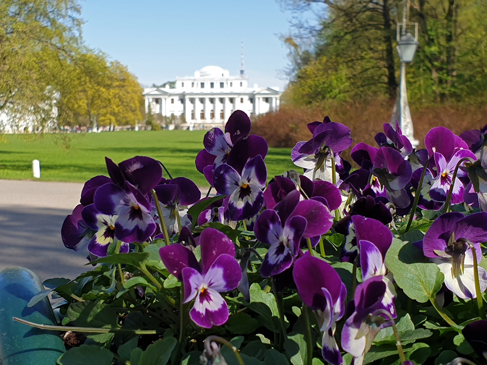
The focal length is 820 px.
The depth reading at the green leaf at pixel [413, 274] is 51.5cm.
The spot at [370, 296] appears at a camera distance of 49.5cm.
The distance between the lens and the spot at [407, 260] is 51.7cm.
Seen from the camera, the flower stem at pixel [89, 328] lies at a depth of 52.6cm.
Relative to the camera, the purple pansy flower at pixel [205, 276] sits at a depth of 50.7cm.
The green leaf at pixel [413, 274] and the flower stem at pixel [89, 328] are 20.8cm apart.
